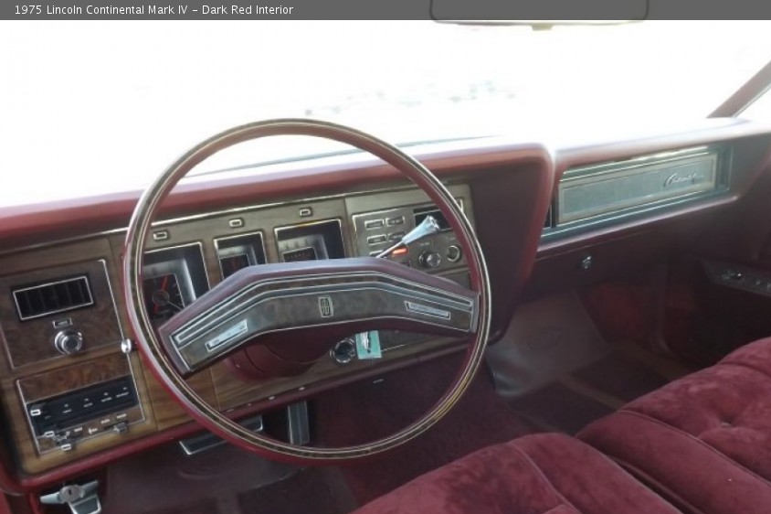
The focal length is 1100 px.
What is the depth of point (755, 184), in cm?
203.0
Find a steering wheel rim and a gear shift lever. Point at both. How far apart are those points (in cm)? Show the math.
Steering wheel rim: pixel (180, 382), depth ≈ 114.1 cm
Gear shift lever: pixel (414, 235), depth ≈ 136.8 cm
Gap in the image plane ≈ 29.2 cm
Depth gap = 136.8 - 114.1 = 22.7 cm
Distance = √(gap in the image plane² + depth gap²) = √(29.2² + 22.7²) = 37.0 cm
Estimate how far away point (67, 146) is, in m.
1.47
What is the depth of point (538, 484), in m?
1.29
